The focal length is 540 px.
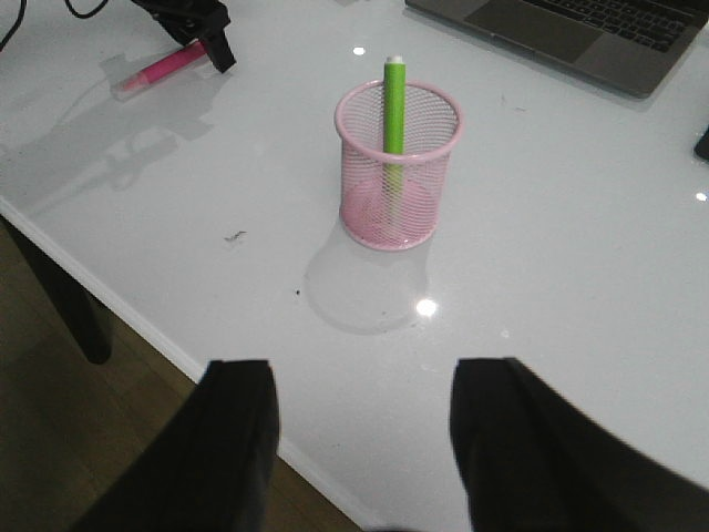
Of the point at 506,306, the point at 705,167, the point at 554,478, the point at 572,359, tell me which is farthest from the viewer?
the point at 705,167

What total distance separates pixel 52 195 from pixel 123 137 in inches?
3.35

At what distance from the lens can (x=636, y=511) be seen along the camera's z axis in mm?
67

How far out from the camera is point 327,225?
44.7cm

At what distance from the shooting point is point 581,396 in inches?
14.13

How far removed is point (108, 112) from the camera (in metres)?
0.534

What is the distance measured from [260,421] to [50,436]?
1253 mm

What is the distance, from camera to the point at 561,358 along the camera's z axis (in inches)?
14.81

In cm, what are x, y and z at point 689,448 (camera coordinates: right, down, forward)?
(20.9, 12.0, 33.9)

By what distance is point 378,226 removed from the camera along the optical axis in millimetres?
412

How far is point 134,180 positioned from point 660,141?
19.07 inches

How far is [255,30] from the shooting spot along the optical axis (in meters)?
0.631

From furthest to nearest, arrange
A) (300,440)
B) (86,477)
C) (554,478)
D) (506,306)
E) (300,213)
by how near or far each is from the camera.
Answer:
(86,477) > (300,213) > (506,306) > (300,440) > (554,478)

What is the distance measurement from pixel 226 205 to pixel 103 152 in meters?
0.135

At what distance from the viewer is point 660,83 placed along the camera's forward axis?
576mm

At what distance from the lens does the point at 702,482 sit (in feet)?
1.071

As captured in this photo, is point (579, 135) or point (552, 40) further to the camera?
point (552, 40)

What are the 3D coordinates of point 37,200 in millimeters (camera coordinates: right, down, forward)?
(-263, -44, 460)

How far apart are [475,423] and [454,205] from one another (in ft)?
1.256

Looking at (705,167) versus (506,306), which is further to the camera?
(705,167)

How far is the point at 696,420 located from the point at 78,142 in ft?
1.765

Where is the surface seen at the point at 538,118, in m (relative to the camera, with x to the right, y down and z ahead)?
(0.185, -0.133, 0.539)
